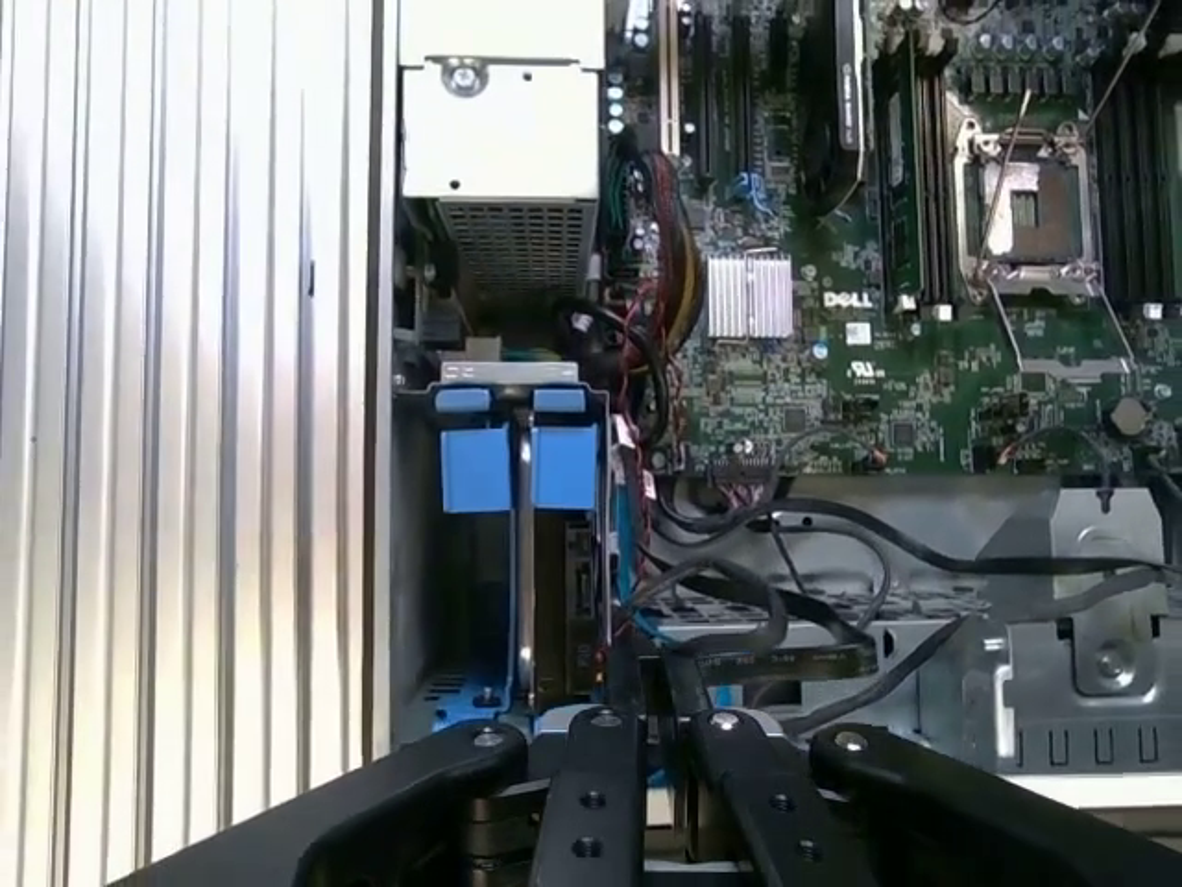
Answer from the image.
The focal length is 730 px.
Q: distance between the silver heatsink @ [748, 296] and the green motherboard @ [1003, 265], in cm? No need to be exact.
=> 14 cm.
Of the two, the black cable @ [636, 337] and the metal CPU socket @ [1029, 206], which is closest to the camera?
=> The black cable.
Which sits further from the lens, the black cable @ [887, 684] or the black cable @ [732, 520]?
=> The black cable @ [732, 520].
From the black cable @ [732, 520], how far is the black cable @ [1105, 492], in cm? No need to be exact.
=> 16 cm.
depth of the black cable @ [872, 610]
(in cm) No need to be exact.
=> 29 cm.
